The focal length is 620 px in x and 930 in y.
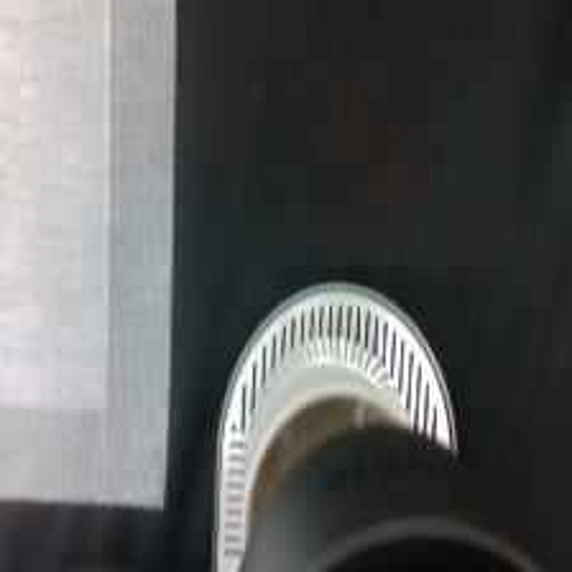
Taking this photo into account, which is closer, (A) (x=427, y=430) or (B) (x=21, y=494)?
(A) (x=427, y=430)

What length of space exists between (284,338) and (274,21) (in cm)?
13.5

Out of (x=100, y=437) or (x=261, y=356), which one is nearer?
(x=261, y=356)

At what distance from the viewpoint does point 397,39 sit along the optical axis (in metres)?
0.403

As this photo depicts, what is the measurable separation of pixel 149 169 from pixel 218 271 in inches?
2.45

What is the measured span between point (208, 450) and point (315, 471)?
226mm

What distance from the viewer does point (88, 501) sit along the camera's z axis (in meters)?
0.417

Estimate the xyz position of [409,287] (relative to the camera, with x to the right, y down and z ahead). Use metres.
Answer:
(0.075, 0.000, 0.411)

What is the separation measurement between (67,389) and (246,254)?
13.1 centimetres

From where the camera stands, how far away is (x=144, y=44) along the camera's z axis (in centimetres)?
40.2

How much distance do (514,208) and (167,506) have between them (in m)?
0.262

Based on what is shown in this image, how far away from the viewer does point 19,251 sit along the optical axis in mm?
410

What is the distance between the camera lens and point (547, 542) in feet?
1.381

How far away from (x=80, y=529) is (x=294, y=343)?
167 mm

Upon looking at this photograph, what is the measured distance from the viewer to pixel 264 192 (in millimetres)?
407

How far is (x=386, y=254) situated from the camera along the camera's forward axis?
41.0 centimetres

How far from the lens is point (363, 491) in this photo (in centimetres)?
18.3

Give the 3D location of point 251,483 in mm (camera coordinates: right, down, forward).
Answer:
(-21, 63, 303)

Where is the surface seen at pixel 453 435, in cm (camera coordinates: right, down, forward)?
(9.9, 6.2, 39.4)

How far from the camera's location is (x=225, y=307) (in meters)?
0.411
